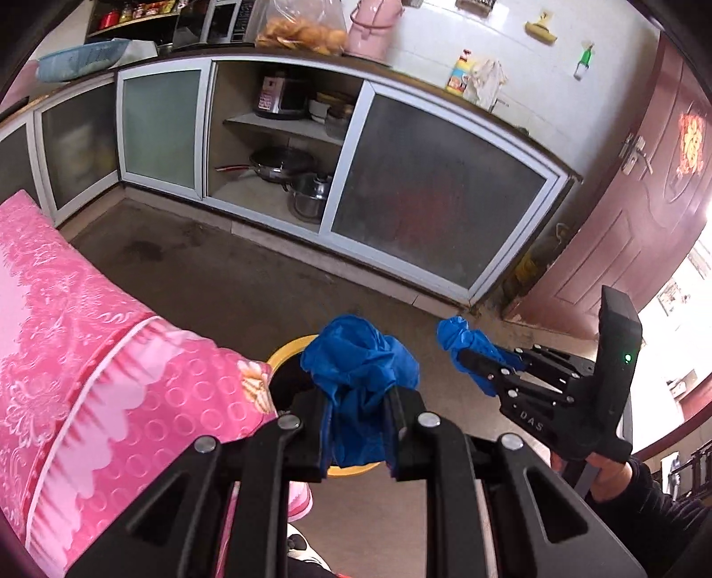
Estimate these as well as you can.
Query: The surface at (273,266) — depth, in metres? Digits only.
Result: 0.991
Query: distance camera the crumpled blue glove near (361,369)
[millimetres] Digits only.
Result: 103
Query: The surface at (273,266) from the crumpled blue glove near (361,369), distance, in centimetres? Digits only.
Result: 95.5
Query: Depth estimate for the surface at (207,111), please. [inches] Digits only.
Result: 25.9
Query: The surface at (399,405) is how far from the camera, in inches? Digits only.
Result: 3.3
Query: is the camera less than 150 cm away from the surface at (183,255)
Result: Yep
